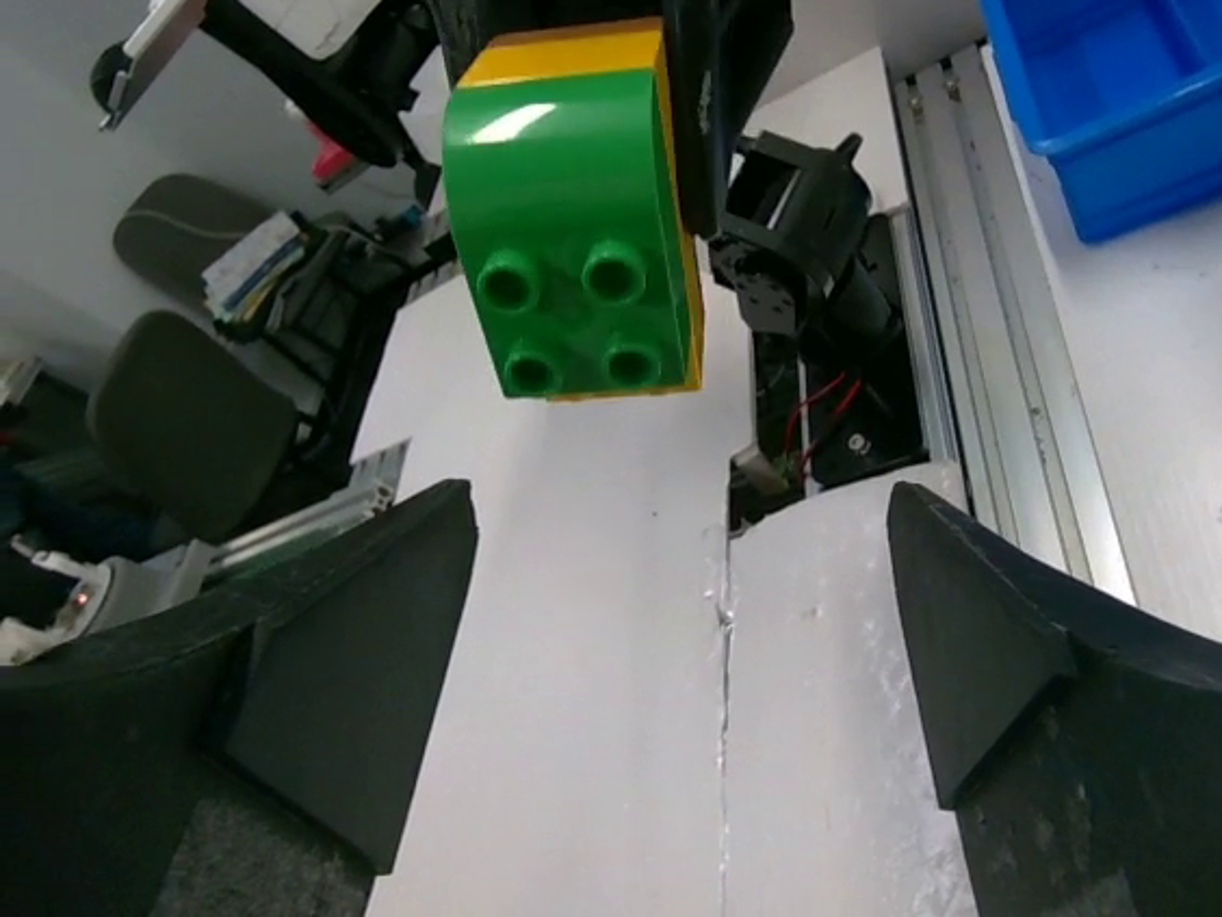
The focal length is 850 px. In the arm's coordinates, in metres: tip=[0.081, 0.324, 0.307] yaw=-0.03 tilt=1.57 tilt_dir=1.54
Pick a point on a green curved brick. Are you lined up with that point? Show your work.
Green curved brick: pixel (555, 174)
Spot straight below the gripper: (1101, 837)
Gap right in the picture: about 0.015 m (measured parallel to the ground, though from here the point appears left of the landing spot)
Gap up in the picture: about 0.020 m
Picture right, in the arm's axes = (cos(yaw), sin(yaw)) = (cos(-0.03), sin(-0.03)) = (1.000, -0.030)
Picture up, in the arm's axes = (-sin(yaw), cos(yaw)) = (0.030, 1.000)
Move = gap right * picture right + gap up * picture up = 0.015 * (1.000, -0.030) + 0.020 * (0.030, 1.000) = (0.016, 0.020) m
Target = tip + move = (0.081, 0.324) + (0.016, 0.020) = (0.097, 0.344) m
Distance to move = sqrt(0.016^2 + 0.020^2) = 0.026 m
Lined up (within 0.02 m)? 0.026 >= 0.02, so no
